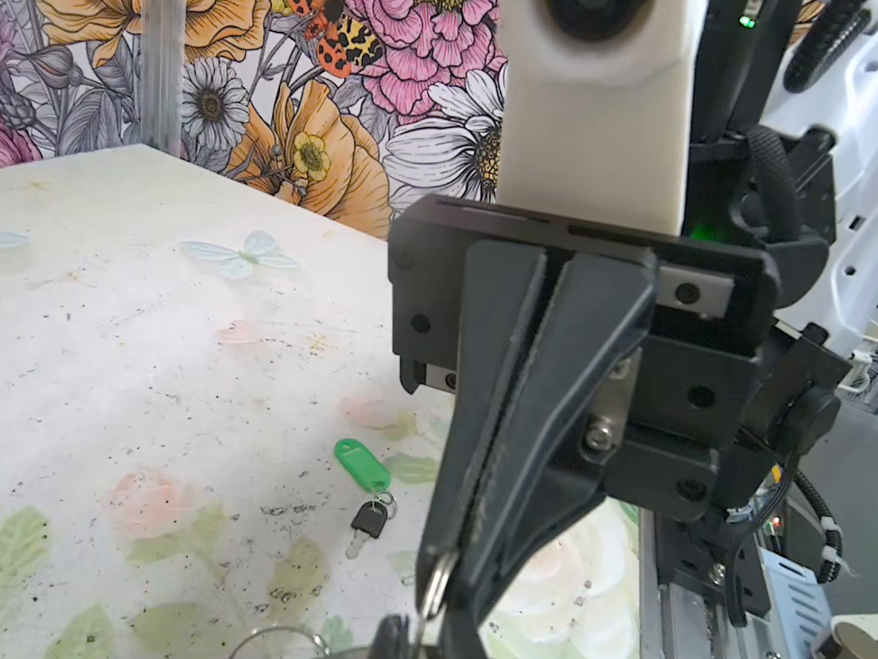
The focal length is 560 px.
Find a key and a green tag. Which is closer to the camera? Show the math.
Key: at (367, 524), depth ≈ 34.1 cm
Green tag: at (356, 458), depth ≈ 38.6 cm
Depths: 34.1 < 38.6
Answer: key
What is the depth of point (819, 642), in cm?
33.9
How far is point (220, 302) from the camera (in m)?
0.510
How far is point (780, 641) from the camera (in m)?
0.349
